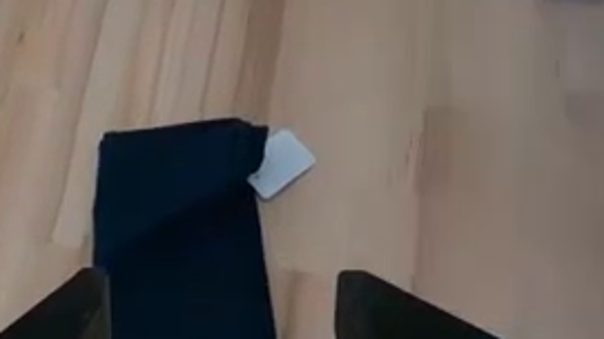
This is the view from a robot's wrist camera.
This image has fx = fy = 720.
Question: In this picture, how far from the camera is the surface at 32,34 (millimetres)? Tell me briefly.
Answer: 561 millimeters from the camera.

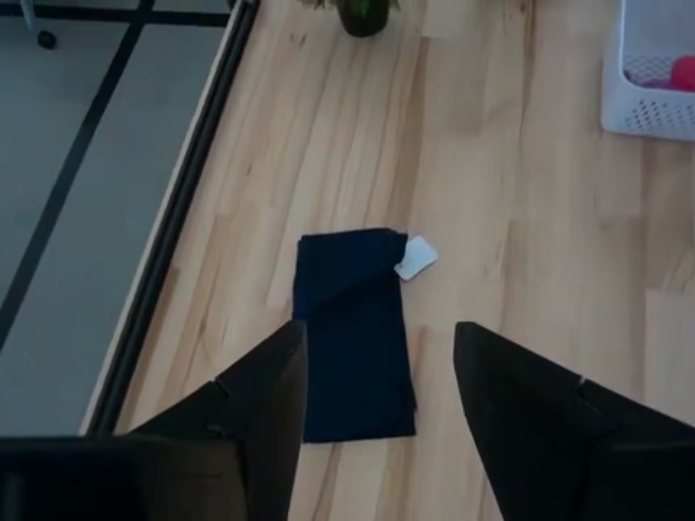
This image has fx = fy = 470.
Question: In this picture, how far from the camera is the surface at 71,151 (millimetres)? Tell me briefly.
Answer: 1781 millimeters from the camera.

